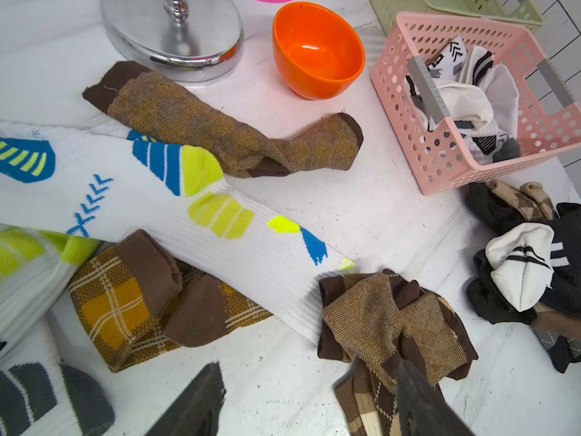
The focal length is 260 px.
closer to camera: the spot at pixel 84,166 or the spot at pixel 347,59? It's the spot at pixel 84,166.
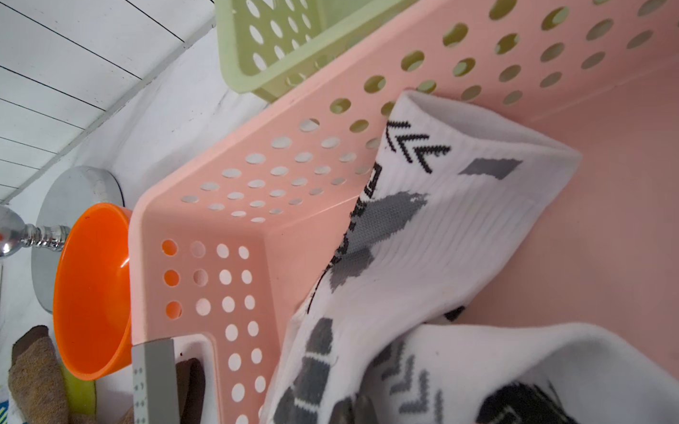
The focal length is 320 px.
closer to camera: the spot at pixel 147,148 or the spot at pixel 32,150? It's the spot at pixel 147,148.
